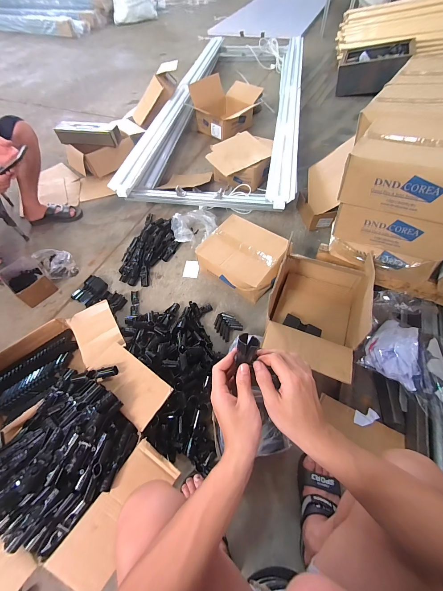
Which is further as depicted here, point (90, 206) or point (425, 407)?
point (90, 206)

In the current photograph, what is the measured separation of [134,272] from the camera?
1.13 m

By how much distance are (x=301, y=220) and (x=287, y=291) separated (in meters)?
0.46

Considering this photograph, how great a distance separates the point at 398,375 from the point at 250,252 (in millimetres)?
661

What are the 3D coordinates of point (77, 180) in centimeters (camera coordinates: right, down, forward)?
(-90.5, -72.5, 158.0)

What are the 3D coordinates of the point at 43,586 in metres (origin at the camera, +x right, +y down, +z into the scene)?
(-0.444, 0.726, 0.625)

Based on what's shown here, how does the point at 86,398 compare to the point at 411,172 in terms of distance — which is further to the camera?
the point at 86,398

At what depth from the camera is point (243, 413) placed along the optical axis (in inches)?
14.08

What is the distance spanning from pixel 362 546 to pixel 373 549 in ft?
0.07

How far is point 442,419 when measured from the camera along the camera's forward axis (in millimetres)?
696

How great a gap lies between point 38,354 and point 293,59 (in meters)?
2.57

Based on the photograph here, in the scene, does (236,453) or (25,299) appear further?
(25,299)

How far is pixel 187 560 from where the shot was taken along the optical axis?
0.29 metres

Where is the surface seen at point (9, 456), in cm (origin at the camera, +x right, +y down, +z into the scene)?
(-51.4, 39.0, 60.8)

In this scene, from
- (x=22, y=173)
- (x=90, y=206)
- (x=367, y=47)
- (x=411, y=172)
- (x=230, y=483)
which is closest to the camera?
(x=230, y=483)

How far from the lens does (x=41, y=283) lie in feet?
3.50

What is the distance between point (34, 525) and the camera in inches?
21.46

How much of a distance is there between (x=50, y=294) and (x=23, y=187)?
1.880 feet

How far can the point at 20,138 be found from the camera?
103.0 centimetres

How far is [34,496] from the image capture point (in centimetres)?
56.4

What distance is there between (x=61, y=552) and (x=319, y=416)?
0.68m

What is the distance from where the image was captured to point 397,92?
883 millimetres

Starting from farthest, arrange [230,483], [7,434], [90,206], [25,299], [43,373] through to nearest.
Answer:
[90,206], [25,299], [43,373], [7,434], [230,483]
